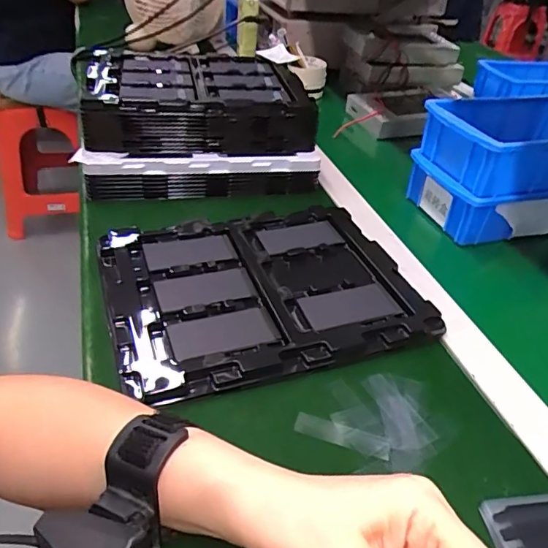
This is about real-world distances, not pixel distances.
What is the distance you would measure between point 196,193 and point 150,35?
1.908 feet

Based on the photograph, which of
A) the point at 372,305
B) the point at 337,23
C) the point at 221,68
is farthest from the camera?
the point at 337,23

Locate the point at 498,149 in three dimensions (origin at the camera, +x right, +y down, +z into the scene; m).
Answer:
(0.228, -0.126, 0.503)

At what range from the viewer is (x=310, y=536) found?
8.29 inches

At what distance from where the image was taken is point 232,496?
23.2cm

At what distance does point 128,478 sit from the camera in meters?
0.256

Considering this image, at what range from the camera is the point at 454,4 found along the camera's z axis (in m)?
1.621

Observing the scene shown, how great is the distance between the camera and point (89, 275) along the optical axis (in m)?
0.464

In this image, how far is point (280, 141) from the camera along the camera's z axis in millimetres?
624

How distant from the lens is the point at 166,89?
2.015ft

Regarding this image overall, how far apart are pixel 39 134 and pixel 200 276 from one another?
2105 millimetres

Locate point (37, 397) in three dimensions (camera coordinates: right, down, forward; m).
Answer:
(-0.144, 0.075, 0.302)

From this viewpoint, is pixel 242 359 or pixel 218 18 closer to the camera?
pixel 242 359

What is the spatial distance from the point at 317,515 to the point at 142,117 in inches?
18.91

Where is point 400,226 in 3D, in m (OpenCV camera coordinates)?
(0.168, -0.064, 0.659)

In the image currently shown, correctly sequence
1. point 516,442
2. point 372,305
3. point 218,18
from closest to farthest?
point 516,442
point 372,305
point 218,18

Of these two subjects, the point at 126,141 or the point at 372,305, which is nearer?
the point at 372,305

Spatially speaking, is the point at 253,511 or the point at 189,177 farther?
the point at 189,177

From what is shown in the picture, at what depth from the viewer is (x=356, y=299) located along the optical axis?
1.511 ft

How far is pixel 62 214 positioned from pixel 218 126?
132.7 centimetres

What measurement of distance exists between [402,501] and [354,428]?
0.157 m

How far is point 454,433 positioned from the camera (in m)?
0.369

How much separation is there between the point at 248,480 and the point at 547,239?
530 millimetres
